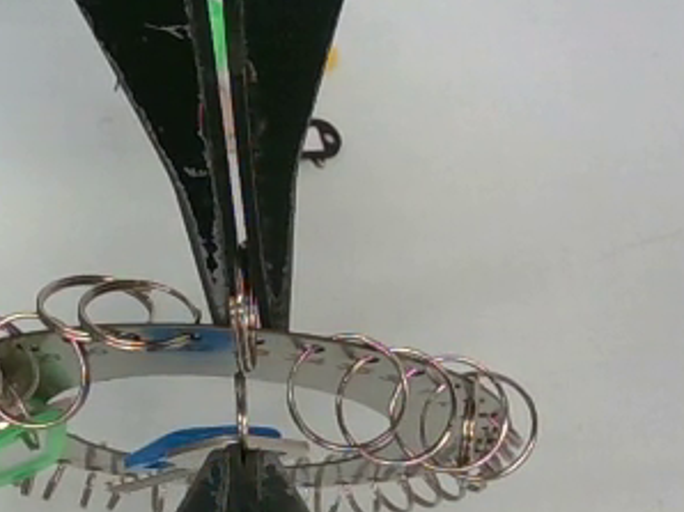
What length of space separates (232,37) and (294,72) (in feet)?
0.04

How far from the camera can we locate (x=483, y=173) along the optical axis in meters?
0.49

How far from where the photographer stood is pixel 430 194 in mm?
473

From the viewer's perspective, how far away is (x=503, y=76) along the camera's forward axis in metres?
0.52

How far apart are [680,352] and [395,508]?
18.8 cm

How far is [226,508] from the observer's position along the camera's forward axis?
111mm

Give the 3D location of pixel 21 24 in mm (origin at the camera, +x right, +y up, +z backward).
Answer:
(-155, 112, -436)

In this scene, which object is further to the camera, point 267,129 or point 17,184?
point 17,184

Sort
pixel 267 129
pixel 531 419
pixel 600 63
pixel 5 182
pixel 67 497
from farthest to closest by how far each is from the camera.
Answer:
pixel 600 63, pixel 531 419, pixel 5 182, pixel 67 497, pixel 267 129

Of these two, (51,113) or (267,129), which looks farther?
(51,113)

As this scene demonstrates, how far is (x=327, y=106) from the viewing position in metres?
0.47

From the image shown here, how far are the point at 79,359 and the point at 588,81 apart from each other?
0.43 metres

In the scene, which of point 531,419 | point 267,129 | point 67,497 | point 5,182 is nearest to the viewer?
point 267,129

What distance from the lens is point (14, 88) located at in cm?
42.0

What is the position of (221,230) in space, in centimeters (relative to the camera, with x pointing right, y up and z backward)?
(-2.1, 0.4, -15.6)

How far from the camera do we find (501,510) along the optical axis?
0.41 meters

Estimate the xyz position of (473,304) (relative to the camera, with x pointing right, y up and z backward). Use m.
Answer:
(0.064, -0.025, -0.453)

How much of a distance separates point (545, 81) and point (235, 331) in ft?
1.32

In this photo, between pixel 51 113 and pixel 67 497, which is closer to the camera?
pixel 67 497

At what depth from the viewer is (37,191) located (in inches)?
15.79

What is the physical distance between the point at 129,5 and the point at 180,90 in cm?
1.5

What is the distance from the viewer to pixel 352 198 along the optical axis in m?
0.46

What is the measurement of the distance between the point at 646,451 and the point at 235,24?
0.38m
